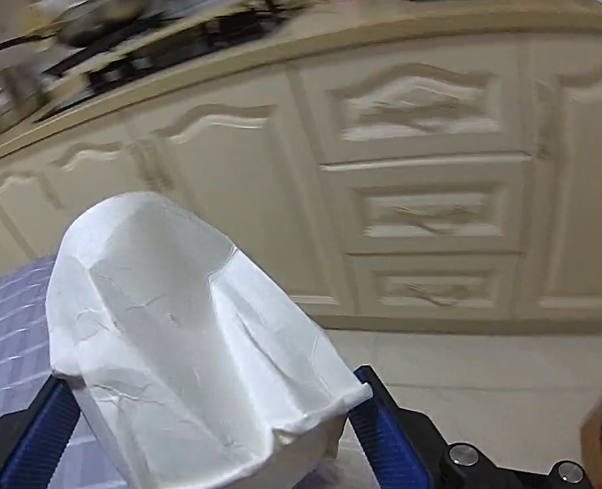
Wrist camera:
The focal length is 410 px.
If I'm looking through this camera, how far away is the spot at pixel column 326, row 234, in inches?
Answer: I'd estimate 36.4in.
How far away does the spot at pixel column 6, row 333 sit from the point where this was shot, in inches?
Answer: Close to 13.4in.
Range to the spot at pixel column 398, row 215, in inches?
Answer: 32.9in.
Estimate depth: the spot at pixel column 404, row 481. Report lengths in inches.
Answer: The camera is 3.0in from the spot at pixel column 404, row 481.
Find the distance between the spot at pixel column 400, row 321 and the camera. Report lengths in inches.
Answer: Looks like 41.5in.
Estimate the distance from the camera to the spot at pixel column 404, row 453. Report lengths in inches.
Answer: The spot at pixel column 404, row 453 sits about 3.1in away.
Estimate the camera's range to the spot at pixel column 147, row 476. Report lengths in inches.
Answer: Roughly 3.0in from the viewpoint.
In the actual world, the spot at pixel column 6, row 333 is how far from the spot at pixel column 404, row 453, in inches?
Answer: Close to 16.6in.
